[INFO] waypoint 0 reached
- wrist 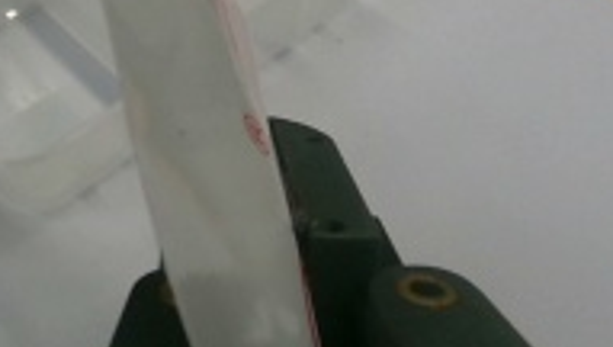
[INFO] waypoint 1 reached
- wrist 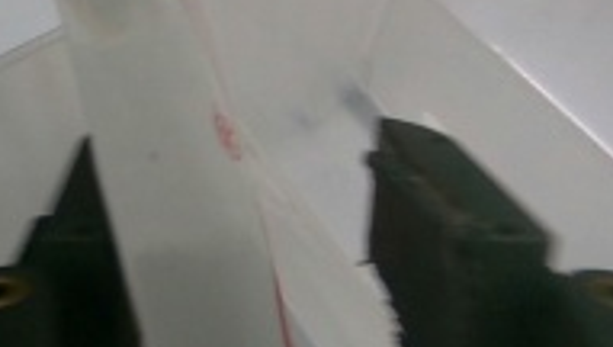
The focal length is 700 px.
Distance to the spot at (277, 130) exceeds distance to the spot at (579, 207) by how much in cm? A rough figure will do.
Estimated 5cm.
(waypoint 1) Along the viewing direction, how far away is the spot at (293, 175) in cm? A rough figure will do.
The spot at (293, 175) sits about 26cm away.
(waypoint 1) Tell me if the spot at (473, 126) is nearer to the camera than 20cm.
no
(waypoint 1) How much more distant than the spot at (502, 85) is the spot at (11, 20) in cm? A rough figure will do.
It's 6cm deeper.
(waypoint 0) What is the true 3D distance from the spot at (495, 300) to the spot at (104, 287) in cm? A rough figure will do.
Best guess: 16cm.
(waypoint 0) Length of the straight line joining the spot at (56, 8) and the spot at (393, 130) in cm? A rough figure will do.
I'd say 19cm.
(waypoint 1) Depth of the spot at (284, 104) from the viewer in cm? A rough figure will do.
26cm.
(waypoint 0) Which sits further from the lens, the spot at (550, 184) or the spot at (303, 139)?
The spot at (550, 184) lies farther out.
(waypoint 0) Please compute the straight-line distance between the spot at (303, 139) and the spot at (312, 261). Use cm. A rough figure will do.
Somewhere around 3cm.
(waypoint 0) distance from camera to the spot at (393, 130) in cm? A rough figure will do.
Its depth is about 34cm.
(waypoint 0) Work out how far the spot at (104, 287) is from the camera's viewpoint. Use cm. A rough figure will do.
About 28cm.
